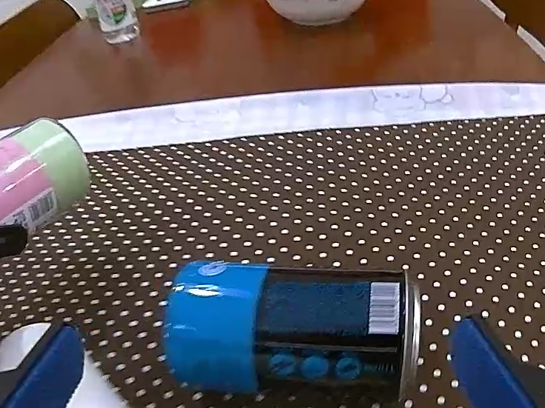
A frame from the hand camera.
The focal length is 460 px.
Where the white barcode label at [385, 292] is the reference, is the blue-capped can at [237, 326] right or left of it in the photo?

Left.

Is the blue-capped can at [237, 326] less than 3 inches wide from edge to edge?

Yes.

